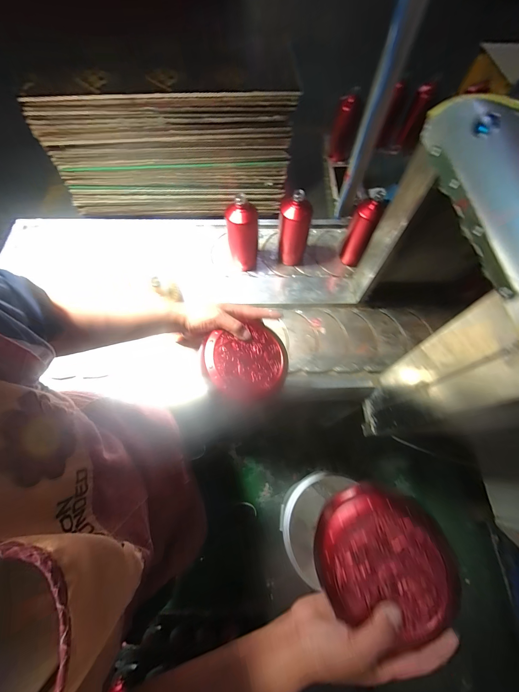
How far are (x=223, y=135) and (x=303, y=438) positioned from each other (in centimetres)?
145.3

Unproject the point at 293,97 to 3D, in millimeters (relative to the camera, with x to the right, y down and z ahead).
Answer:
(144, -1063, 1178)

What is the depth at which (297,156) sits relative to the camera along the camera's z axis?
1860 millimetres

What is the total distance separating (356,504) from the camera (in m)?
0.301

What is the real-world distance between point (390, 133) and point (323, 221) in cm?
48.1

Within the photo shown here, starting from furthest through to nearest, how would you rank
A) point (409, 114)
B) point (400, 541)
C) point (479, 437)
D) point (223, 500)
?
1. point (223, 500)
2. point (409, 114)
3. point (479, 437)
4. point (400, 541)

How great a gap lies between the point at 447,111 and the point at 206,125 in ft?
3.983

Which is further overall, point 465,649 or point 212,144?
point 212,144

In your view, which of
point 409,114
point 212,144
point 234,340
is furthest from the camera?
point 212,144

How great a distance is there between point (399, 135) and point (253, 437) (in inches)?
52.05

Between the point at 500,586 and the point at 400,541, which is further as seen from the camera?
the point at 500,586

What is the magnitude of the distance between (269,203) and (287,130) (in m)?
0.364

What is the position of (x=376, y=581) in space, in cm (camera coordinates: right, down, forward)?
(11.6, 23.4, 27.3)

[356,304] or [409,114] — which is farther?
[409,114]

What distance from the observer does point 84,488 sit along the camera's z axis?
0.230 meters

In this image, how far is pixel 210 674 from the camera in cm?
28.0

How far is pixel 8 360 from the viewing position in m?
0.185

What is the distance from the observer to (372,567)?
0.912 feet

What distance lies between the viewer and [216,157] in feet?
4.594

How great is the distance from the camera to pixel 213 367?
0.396 meters

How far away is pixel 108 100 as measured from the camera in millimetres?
1132

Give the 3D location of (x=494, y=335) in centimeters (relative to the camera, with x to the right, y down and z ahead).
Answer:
(28.2, -1.3, 33.0)

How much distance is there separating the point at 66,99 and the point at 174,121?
1.381ft
